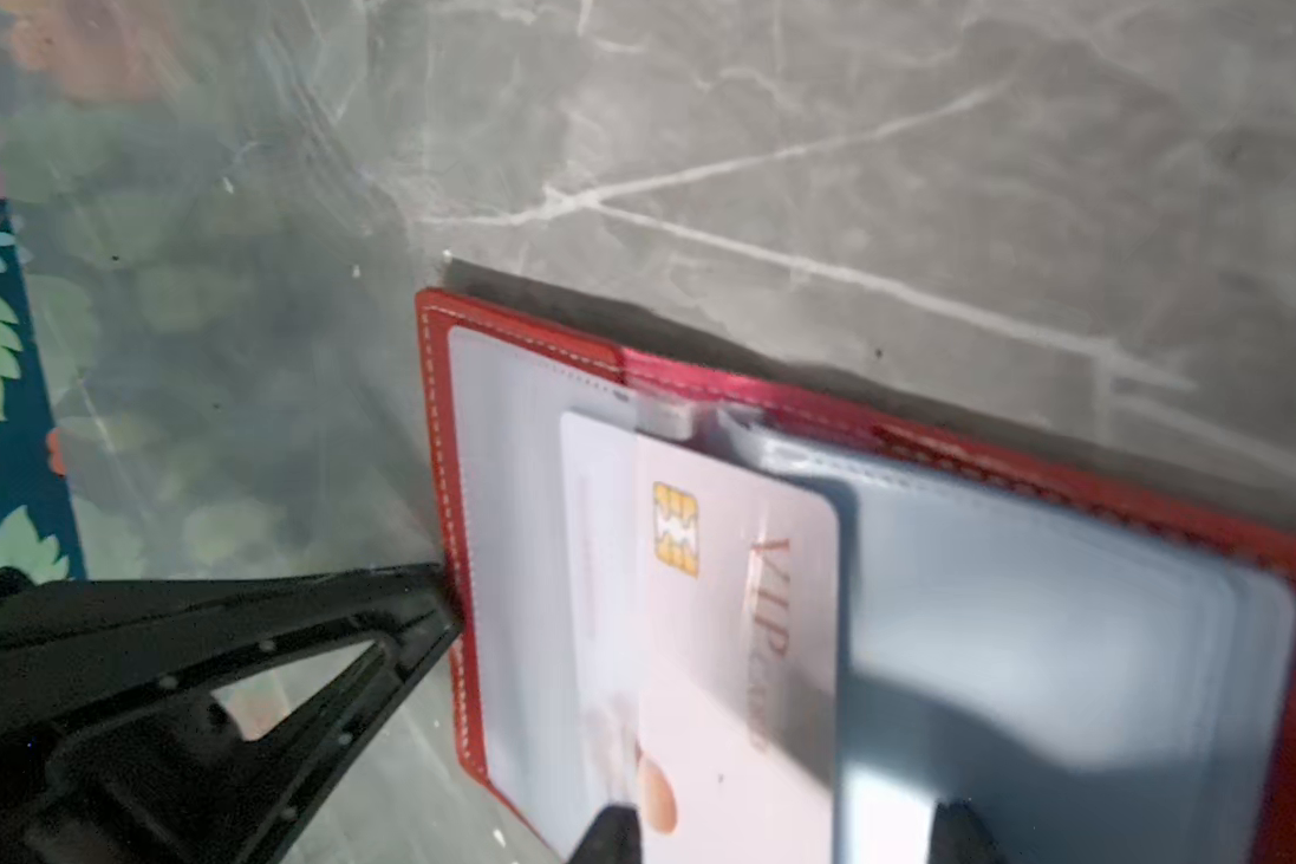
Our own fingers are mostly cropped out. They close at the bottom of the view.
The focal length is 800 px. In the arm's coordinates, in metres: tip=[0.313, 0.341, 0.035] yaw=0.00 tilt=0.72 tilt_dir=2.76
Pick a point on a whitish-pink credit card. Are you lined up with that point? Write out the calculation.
Whitish-pink credit card: pixel (731, 687)
Spot straight below the gripper: (851, 768)
Error right in the image ≈ -0.021 m
Error up in the image ≈ 0.004 m
Image right, in the arm's axes = (cos(yaw), sin(yaw)) = (cos(0.00), sin(0.00)) = (1.000, 0.000)
Image up, in the arm's axes = (-sin(yaw), cos(yaw)) = (0.000, 1.000)
Move = error right × image right + error up × image up = -0.021 × (1.000, 0.000) + 0.004 × (0.000, 1.000) = (-0.021, 0.004) m
New position = tip + move = (0.313, 0.341) + (-0.021, 0.004) = (0.292, 0.345) m
Distance to move = √((-0.021)² + 0.004²) = 0.021 m
Lined up (within 0.02 m)? 0.021 ≥ 0.02, so no
